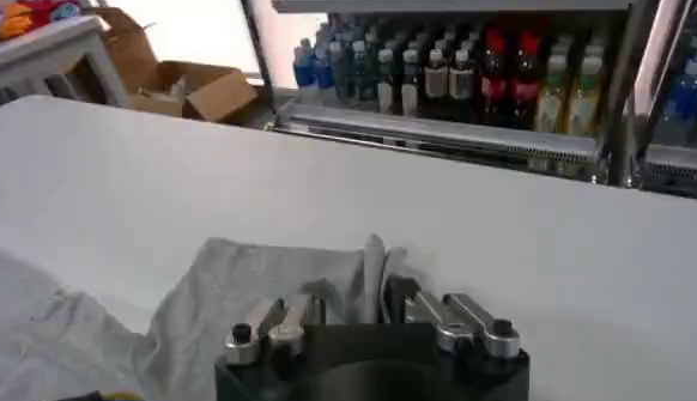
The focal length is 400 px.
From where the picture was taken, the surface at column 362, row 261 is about 23.9 centimeters away.
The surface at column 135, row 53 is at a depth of 230.8 centimeters.
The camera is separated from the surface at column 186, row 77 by 235.7 centimeters.
